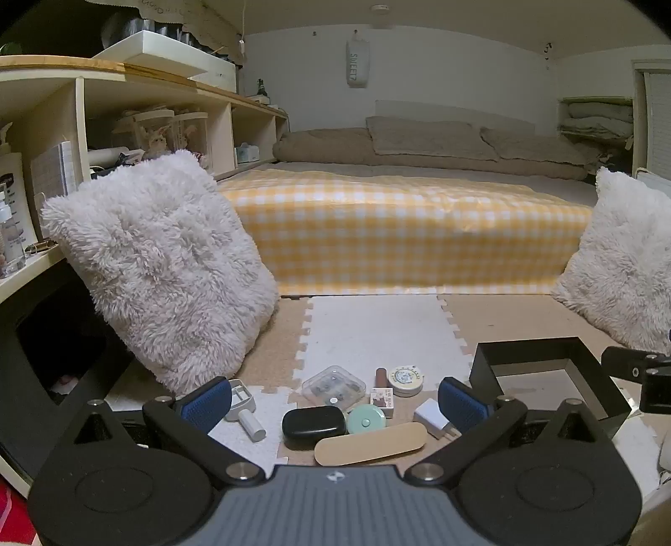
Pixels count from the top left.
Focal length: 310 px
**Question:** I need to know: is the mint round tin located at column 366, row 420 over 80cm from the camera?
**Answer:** no

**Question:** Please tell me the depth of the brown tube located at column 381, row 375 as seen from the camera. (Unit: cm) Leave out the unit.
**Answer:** 45.5

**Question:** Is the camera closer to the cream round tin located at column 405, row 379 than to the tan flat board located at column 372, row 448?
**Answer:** no

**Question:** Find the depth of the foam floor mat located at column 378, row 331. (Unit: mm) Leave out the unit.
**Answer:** 583

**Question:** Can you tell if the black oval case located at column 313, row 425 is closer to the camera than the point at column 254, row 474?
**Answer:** no

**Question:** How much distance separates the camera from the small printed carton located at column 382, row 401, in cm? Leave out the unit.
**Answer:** 40.2

